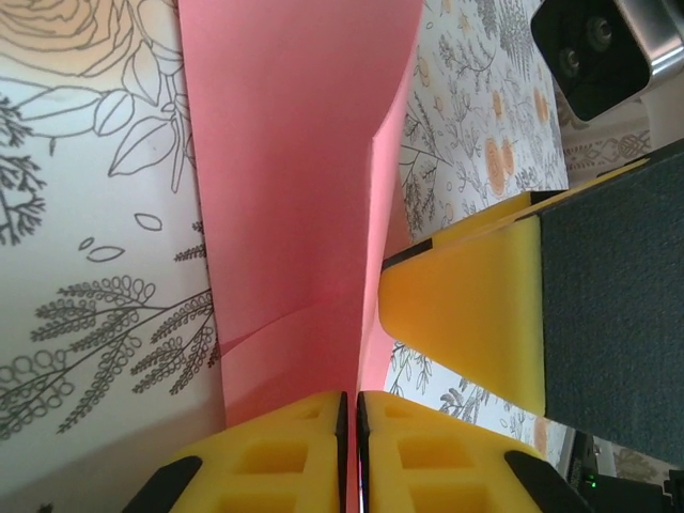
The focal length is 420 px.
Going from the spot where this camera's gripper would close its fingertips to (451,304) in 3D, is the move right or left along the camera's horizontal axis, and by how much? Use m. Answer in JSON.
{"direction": "right", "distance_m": 0.019}

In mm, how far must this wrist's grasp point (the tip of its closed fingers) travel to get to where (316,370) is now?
14

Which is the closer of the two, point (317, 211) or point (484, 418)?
point (317, 211)

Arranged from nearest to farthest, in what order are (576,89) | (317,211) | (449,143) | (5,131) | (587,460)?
(5,131)
(317,211)
(576,89)
(449,143)
(587,460)

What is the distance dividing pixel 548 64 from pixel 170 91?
0.13m

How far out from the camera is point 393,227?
0.510 feet

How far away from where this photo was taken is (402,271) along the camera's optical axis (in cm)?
9.2

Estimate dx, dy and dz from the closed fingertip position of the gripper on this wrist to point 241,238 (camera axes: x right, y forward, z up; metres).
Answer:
(-0.026, 0.001, 0.039)

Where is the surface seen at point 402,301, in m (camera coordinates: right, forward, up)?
(0.013, 0.093, -0.010)

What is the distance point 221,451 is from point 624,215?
0.249ft

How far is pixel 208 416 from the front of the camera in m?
0.09

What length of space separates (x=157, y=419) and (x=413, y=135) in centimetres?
14.7

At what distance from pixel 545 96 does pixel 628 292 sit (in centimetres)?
49.2

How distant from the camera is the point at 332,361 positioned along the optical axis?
103mm

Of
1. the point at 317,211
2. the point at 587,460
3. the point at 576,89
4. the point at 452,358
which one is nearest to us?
the point at 452,358

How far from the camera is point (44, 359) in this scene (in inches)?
2.51

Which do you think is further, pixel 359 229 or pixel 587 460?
pixel 587 460

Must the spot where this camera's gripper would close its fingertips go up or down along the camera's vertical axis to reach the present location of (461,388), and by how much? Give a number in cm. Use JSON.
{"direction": "down", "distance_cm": 2.7}

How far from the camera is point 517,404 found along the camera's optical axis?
0.247ft

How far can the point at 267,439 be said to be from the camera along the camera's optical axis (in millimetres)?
70

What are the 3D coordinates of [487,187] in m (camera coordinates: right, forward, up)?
(0.089, 0.261, 0.044)

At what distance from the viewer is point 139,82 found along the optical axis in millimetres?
81

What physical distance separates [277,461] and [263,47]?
0.09 metres

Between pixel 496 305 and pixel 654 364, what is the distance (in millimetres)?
27

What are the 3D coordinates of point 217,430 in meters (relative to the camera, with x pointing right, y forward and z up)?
(-0.027, 0.087, -0.037)

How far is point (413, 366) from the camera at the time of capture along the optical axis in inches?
6.26

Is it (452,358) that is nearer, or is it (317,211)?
(452,358)
